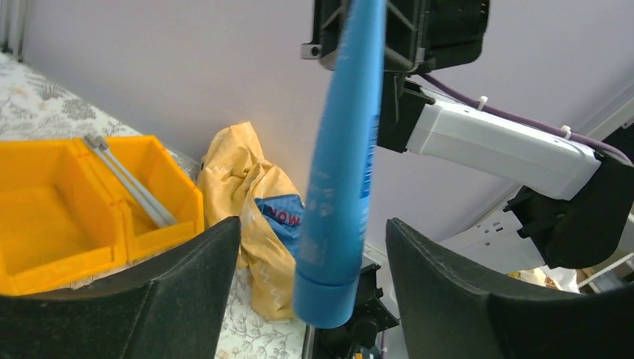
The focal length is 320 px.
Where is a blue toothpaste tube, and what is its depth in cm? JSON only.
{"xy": [342, 172], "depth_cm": 11.8}
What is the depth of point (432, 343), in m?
0.092
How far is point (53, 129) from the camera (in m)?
0.517
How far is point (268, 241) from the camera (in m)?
0.529
